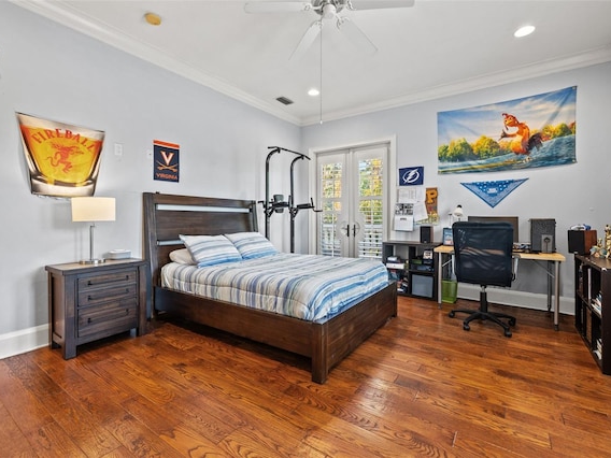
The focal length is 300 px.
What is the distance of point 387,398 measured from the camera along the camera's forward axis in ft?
6.12

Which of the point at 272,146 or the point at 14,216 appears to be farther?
the point at 272,146

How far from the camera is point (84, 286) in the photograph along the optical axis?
257cm

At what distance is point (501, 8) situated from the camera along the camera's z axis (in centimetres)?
264

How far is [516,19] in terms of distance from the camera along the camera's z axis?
2790 mm

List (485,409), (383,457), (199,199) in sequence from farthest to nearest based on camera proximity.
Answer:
(199,199) > (485,409) > (383,457)

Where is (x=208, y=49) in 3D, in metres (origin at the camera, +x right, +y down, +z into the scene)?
(-1.10, -2.03, 3.42)

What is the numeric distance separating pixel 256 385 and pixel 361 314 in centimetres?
106

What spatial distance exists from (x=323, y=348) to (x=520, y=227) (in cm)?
325

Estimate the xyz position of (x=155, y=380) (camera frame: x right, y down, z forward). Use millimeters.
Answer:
(-1046, 1057, 2126)

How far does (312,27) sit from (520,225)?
134 inches

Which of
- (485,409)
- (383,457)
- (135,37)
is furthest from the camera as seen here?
(135,37)

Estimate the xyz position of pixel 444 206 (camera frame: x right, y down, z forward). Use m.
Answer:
(2.03, -0.32, 4.30)

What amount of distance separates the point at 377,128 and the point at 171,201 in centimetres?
335

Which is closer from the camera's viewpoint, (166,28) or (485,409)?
(485,409)

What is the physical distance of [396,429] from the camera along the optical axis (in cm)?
158

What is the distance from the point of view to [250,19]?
286cm

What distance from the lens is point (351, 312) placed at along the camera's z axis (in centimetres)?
246

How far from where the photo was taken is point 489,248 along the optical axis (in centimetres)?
298

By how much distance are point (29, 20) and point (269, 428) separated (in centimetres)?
372

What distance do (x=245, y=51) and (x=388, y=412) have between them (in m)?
3.71

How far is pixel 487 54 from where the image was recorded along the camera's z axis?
339cm

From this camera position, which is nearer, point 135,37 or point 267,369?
point 267,369
